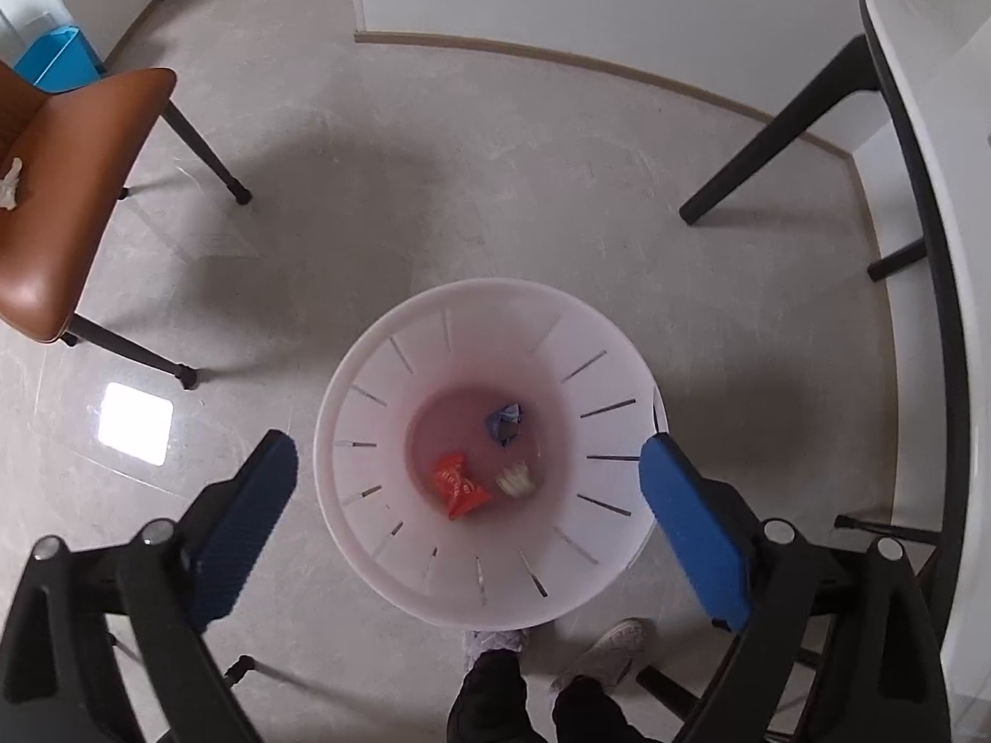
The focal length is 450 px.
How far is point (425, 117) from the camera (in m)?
1.02
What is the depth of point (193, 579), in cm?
6.0
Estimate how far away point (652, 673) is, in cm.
66.4
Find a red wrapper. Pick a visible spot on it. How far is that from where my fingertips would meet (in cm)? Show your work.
Where the fingertips would meet: pixel (466, 438), depth ≈ 13.1 cm
Red wrapper: pixel (453, 483), depth ≈ 51.0 cm
Forward = object depth − fingertip depth = 51.0 − 13.1 = 37.9 cm
Right of the fingertips ≈ -1.7 cm
Down from the fingertips ≈ 15.7 cm
Straight-line distance = √(forward² + right² + down²) = √(37.9² + (-1.7)² + 15.7²) = 41.1 cm
